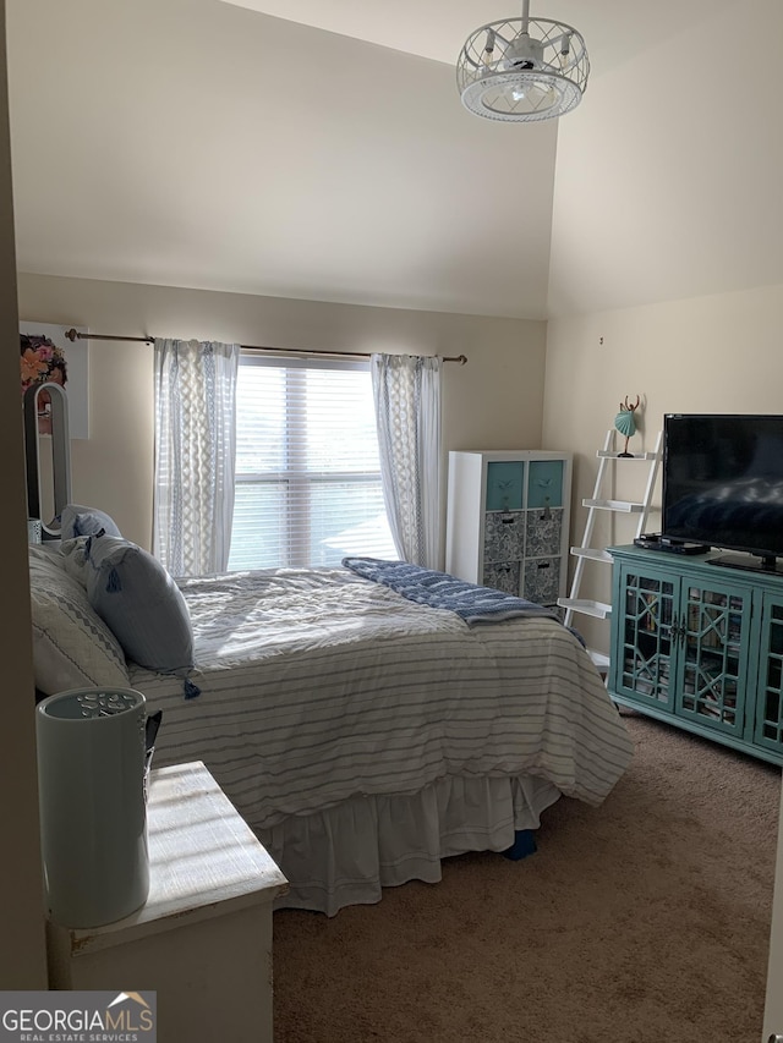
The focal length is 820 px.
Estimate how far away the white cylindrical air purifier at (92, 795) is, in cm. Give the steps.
Endpoints: (91, 689), (92, 929)
True span ≈ 34.2 cm
Span in the image = √((92 − 91)² + (929 − 689)²) = 240 px
Depth = focal length × true span / span in the image = 820 × 34.2 / 240 = 116.9 cm
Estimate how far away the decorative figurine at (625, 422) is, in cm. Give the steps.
Endpoints: (628, 396), (621, 455)
True span ≈ 35.1 cm
Span in the image = √((628 − 621)² + (455 − 396)²) = 59 px
Depth = focal length × true span / span in the image = 820 × 35.1 / 59 = 487.8 cm
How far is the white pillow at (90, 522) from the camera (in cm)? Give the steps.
Endpoints: (60, 530), (118, 528)
True span ≈ 21.4 cm
Span in the image = √((118 − 60)² + (530 − 528)²) = 58 px
Depth = focal length × true span / span in the image = 820 × 21.4 / 58 = 302.6 cm
